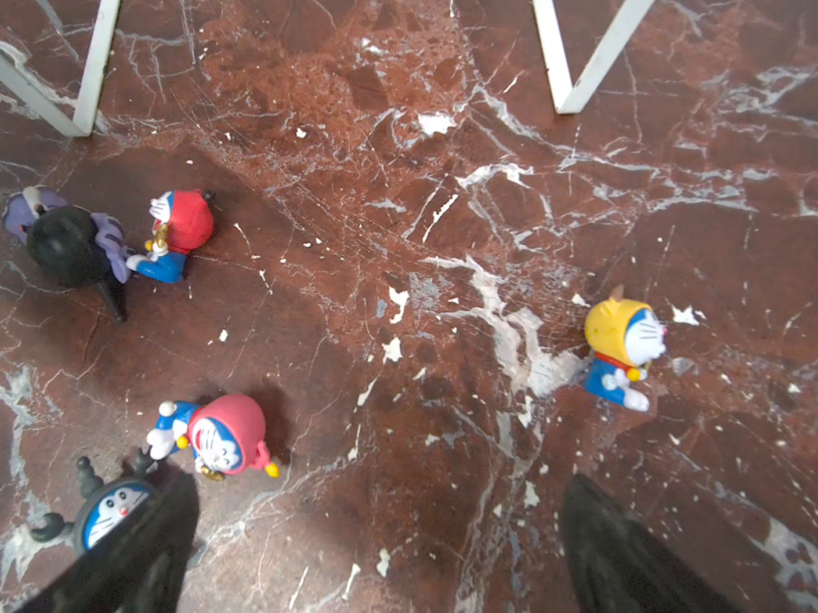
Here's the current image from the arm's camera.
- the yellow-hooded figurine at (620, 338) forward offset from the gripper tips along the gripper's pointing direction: 7.0 centimeters.
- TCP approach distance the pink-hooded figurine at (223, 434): 4.8 centimeters.
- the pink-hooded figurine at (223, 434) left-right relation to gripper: Left.
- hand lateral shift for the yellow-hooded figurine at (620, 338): 10.4 centimeters right.
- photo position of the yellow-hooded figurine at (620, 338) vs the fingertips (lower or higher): Higher.
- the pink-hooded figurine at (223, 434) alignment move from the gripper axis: 5.7 centimeters left / 3.5 centimeters down.
